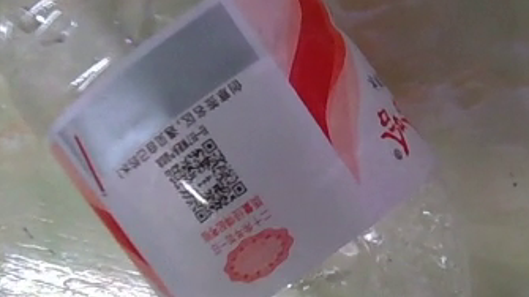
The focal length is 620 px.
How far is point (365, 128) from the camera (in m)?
0.112
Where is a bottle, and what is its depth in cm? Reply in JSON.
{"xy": [199, 93], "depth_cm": 10.4}
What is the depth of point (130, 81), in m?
0.105
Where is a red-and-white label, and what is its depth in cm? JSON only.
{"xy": [245, 146], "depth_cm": 10.4}
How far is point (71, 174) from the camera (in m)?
0.117
